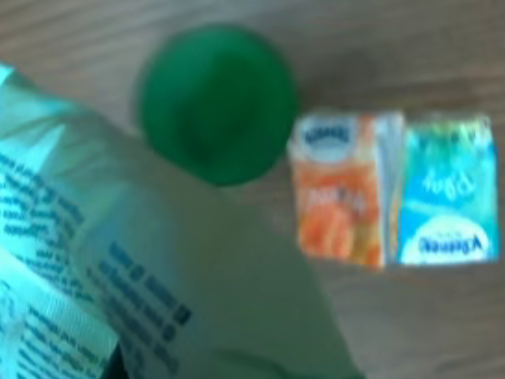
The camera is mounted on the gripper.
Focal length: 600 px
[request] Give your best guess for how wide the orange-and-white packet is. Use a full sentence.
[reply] To grasp the orange-and-white packet, the gripper must open about 1.9 in.
